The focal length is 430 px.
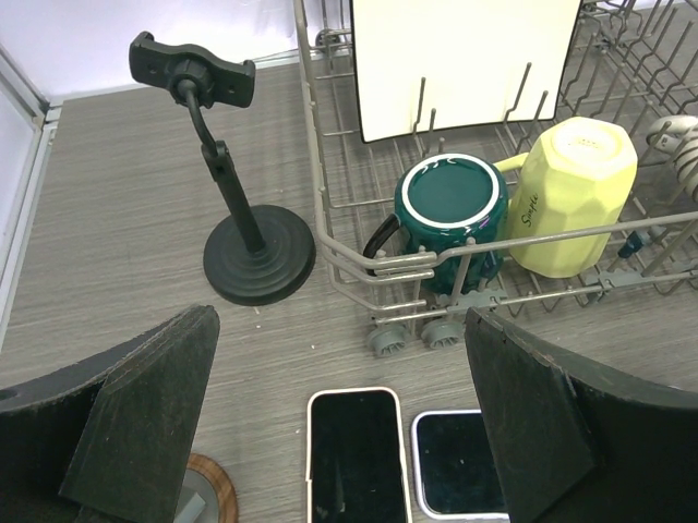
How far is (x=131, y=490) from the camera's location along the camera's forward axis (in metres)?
0.09

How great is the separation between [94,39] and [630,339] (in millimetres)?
711

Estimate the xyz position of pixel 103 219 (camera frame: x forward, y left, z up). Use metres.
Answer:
(0.469, 0.273, 0.049)

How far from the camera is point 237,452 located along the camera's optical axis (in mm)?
341

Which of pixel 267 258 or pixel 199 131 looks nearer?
pixel 199 131

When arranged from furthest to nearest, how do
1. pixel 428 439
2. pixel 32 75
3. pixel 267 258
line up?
pixel 32 75 > pixel 267 258 > pixel 428 439

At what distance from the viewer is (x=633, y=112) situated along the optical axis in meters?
0.51

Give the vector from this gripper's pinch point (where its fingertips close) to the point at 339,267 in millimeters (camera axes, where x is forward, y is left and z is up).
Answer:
(119, 3, 16)

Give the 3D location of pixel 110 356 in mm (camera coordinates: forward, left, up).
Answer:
(95, 54, -21)

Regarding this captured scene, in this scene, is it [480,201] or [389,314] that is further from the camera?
[389,314]

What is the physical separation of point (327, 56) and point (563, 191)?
1.361ft

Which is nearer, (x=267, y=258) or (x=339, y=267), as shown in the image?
(x=339, y=267)

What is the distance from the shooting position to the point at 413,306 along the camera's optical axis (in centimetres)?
29.5

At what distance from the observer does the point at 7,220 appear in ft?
1.73

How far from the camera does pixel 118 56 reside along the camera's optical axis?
1.906ft

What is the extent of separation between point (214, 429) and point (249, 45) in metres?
0.51

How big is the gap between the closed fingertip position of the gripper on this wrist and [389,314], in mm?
220

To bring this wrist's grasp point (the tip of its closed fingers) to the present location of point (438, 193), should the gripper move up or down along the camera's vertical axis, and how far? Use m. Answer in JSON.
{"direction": "up", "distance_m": 0.069}

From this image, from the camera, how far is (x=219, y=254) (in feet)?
1.37

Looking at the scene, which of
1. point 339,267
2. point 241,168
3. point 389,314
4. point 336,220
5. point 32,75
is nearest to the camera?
point 339,267

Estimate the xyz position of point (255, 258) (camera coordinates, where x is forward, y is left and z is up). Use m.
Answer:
(0.411, 0.091, 0.005)

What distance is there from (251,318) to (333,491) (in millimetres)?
165

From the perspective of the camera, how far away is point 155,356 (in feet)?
0.33

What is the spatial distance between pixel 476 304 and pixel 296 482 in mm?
193

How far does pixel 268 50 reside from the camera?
61.3 cm

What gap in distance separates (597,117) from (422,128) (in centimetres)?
22.7

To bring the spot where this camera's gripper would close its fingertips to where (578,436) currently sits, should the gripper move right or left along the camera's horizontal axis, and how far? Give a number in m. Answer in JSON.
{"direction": "right", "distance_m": 0.045}
